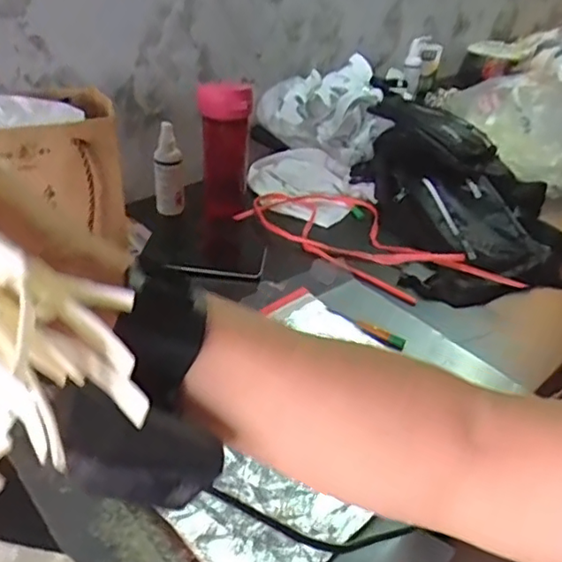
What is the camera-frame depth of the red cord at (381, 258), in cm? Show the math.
Edges: (234, 216), (526, 287)
Actual size across the view ≈ 41.7 cm
Size in the image = √((526 - 234)² + (287 - 216)²) = 301 px
Focal length ≈ 590 px
Depth = focal length · actual size / size in the image = 590 · 41.7 / 301 = 81.7 cm
